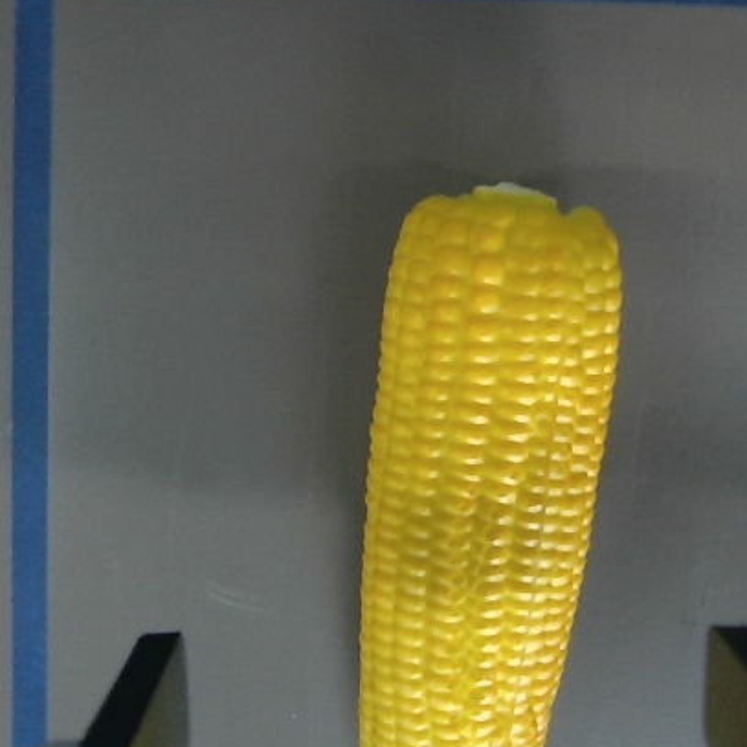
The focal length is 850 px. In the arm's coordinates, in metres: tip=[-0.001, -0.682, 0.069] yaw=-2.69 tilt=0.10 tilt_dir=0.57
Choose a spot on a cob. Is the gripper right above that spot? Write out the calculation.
Cob: at (487, 489)
Going straight down, the gripper lands at: (439, 615)
Gap right in the image ≈ 0.010 m
Gap up in the image ≈ 0.027 m
Image right, in the arm's axes = (cos(yaw), sin(yaw)) = (cos(-2.69), sin(-2.69)) = (-0.900, -0.436)
Image up, in the arm's axes = (-sin(yaw), cos(yaw)) = (0.436, -0.900)
Move = gap right * image right + gap up * image up = 0.010 * (-0.900, -0.436) + 0.027 * (0.436, -0.900) = (0.003, -0.029) m
Target = tip + move = (-0.001, -0.682) + (0.003, -0.029) = (0.002, -0.711) m
Length of the move = sqrt(0.003^2 + (-0.029)^2) = 0.029 m
Lined up (within 0.02 m)? 0.029 >= 0.02, so no
